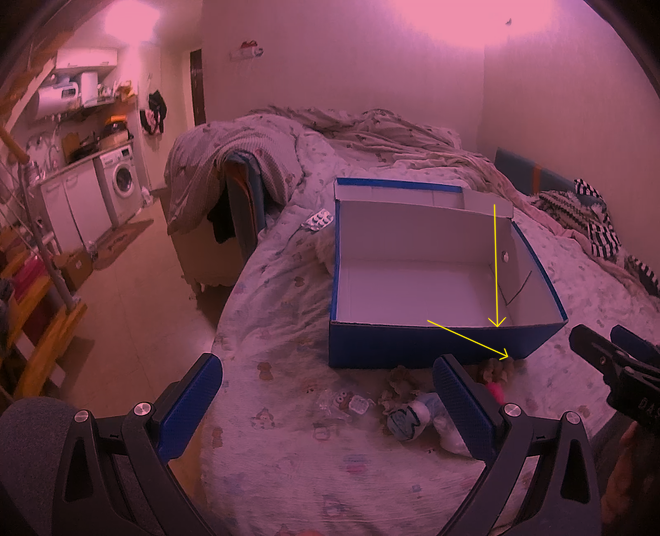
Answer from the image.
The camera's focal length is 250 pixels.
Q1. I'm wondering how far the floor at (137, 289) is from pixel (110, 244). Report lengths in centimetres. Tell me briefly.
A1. Roughly 106.1 centimetres in a straight line.

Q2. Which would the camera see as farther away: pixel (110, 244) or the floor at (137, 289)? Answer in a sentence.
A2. That would be pixel (110, 244).

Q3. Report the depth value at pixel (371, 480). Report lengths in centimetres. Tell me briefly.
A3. Roughly 20.6 centimetres.

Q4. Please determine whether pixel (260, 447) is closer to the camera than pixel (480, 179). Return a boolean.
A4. true

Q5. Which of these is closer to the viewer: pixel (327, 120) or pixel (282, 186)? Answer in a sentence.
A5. Pixel (282, 186) is closest.

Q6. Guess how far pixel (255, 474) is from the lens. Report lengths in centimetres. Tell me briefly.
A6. 20.7 centimetres or so.

